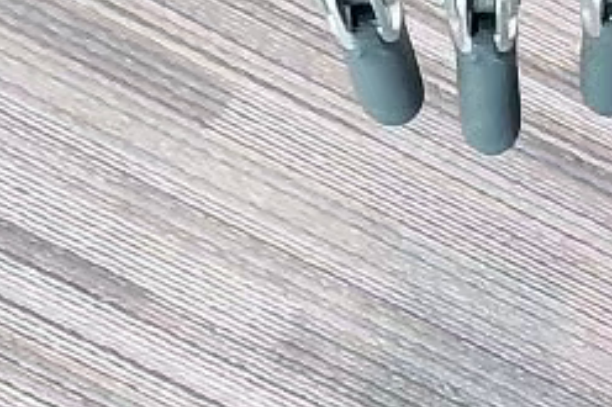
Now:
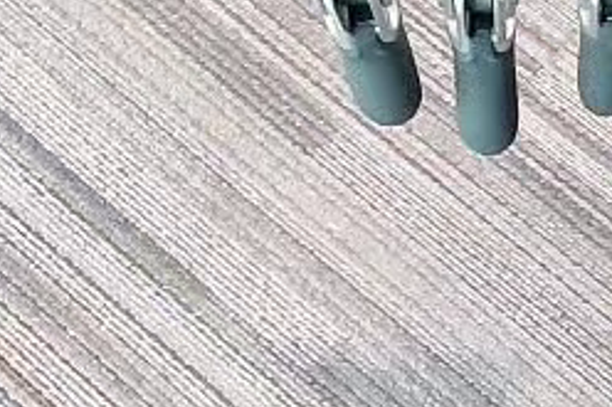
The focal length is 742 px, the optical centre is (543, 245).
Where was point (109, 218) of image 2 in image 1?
[23, 241]
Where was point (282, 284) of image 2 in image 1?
[221, 269]
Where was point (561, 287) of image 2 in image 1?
[504, 209]
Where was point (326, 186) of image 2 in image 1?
[236, 157]
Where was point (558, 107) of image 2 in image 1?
hidden
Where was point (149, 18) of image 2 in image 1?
out of view
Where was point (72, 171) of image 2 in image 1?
out of view
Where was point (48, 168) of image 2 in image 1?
out of view
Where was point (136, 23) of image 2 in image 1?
out of view
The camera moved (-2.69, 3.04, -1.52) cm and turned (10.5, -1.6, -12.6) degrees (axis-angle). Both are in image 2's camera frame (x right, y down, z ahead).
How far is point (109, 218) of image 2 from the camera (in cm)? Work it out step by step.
In image 1: (23, 241)
Lens distortion: small
Corrected for the turn = (23, 241) rotated by (-10.5, 1.6, 12.6) degrees = (51, 266)
Disparity in x = 51 - 109 = -58 px
Pixels from centre = 51 - 543 = -492 px
Depth = (focal length * move right - pixels from centre * move ahead) / disparity = (742 * (-2.69) - (-492) * (-1.52)) / (-58) = (-1995.98 - 747.84) / (-58) = -2743.82 / (-58) = 47.3 cm
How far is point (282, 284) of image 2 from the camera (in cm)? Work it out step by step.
In image 1: (221, 269)
Lens distortion: small
Corrected for the turn = (221, 269) rotated by (-10.5, 1.6, 12.6) degrees = (228, 336)
Disparity in x = 228 - 282 = -54 px
Pixels from centre = 228 - 543 = -315 px
Depth = (focal length * move right - pixels from centre * move ahead) / disparity = (742 * (-2.69) - (-315) * (-1.52)) / (-54) = (-1995.98 - 478.8) / (-54) = -2474.78 / (-54) = 45.8 cm
